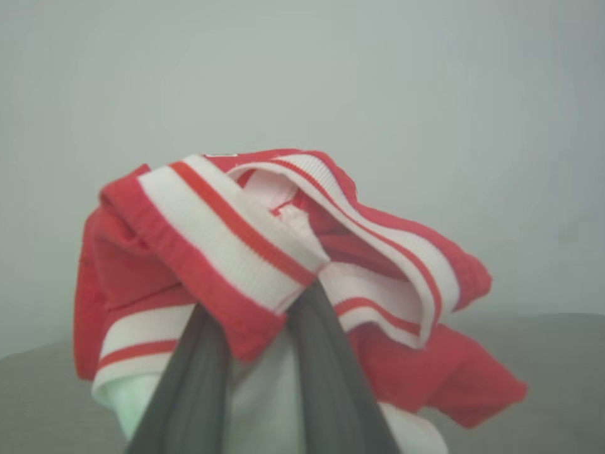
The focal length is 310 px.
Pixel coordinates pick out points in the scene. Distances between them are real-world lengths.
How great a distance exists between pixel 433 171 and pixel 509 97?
7.65 inches

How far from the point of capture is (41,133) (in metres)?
0.45

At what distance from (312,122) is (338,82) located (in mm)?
77

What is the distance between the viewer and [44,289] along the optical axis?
1.739ft

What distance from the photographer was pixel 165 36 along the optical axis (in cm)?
44.0

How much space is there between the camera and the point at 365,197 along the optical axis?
593 mm

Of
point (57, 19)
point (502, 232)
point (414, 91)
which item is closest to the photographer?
point (57, 19)

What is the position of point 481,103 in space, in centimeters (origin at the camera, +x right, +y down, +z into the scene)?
(32.7, -22.8, 58.1)

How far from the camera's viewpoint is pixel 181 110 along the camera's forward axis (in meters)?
0.48

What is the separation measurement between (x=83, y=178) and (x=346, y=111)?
46.3 centimetres

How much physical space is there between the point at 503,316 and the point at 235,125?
753mm

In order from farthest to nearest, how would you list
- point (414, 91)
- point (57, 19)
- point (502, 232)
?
point (502, 232), point (414, 91), point (57, 19)

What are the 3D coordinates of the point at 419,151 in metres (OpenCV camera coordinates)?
(0.215, -0.141, 0.588)

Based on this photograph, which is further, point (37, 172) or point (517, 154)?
point (517, 154)

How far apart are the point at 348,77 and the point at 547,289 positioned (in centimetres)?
69.5

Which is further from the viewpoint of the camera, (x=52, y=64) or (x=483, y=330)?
(x=483, y=330)

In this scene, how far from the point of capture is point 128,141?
0.48 m

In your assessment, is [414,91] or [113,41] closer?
[113,41]

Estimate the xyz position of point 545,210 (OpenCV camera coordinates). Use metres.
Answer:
(0.522, -0.035, 0.694)

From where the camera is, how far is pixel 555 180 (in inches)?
26.49

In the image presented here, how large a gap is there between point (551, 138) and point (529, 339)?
1.306 ft

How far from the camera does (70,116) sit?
0.45m

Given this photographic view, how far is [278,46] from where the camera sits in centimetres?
47.6
